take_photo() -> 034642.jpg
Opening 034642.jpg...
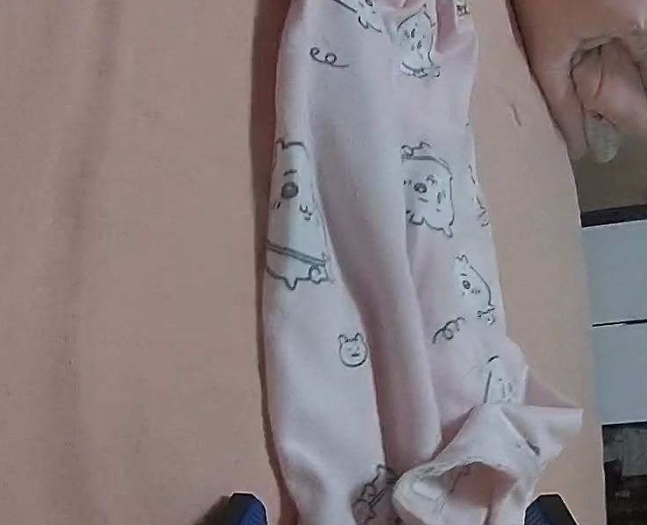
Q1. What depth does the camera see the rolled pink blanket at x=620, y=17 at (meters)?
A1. 0.740 metres

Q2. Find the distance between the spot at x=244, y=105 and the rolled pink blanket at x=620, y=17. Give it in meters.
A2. 0.844 metres

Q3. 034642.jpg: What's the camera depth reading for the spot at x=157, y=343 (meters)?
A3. 0.130 metres

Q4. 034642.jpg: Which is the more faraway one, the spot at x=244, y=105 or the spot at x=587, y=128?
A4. the spot at x=587, y=128

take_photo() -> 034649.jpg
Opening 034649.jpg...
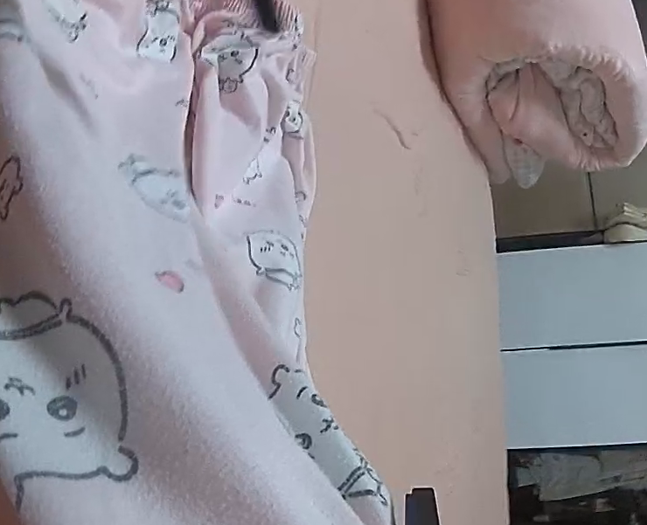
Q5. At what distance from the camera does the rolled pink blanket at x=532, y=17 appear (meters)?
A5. 0.800 metres

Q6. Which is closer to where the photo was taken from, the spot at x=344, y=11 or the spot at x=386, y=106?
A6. the spot at x=344, y=11

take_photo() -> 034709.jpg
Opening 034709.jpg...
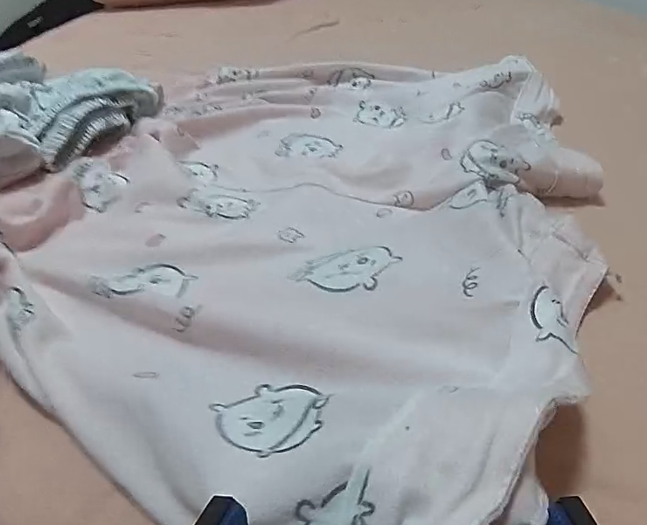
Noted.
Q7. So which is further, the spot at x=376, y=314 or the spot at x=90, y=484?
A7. the spot at x=376, y=314

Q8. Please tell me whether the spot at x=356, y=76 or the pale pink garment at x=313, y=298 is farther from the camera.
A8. the spot at x=356, y=76

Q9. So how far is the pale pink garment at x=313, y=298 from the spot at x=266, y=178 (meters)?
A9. 0.126 metres

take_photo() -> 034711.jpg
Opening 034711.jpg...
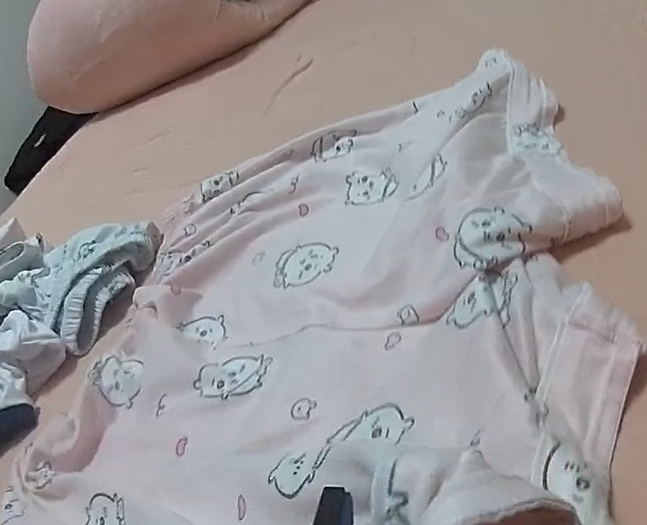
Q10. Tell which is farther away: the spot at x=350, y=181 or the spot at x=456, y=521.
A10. the spot at x=350, y=181

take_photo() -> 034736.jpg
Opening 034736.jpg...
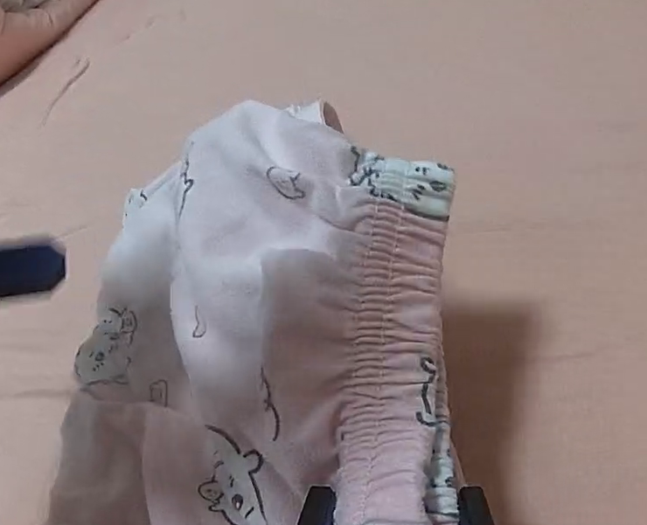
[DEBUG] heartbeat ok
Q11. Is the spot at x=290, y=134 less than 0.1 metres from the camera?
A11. no

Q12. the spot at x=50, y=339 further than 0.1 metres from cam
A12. yes

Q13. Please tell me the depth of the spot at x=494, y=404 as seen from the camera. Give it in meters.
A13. 0.188 metres

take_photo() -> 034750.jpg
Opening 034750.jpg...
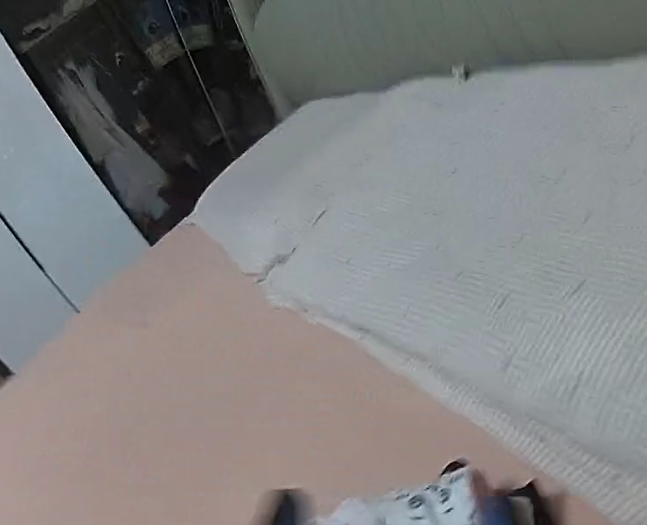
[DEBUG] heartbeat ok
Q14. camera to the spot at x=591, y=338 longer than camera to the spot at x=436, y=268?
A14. no

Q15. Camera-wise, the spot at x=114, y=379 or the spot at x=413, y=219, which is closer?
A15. the spot at x=413, y=219

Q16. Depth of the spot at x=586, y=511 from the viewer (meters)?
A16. 0.224 metres

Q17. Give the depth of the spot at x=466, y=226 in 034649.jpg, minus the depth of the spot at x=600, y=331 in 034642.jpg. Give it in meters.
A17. -0.762 metres

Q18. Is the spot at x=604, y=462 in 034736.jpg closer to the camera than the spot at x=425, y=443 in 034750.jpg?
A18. yes

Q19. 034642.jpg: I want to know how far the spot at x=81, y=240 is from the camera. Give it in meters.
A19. 0.115 metres

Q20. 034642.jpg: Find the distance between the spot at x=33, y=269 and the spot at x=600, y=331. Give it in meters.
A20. 1.993 metres

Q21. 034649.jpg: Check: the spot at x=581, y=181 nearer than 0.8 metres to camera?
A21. no

